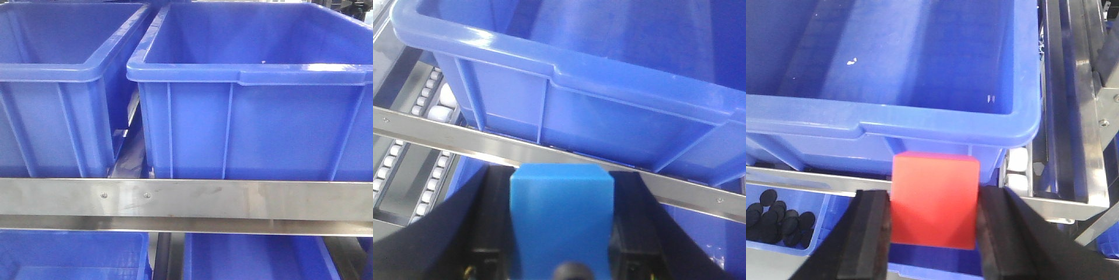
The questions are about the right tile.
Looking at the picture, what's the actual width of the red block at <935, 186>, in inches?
approx. 1.3 in

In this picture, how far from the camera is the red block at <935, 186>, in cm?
approx. 10.7 cm

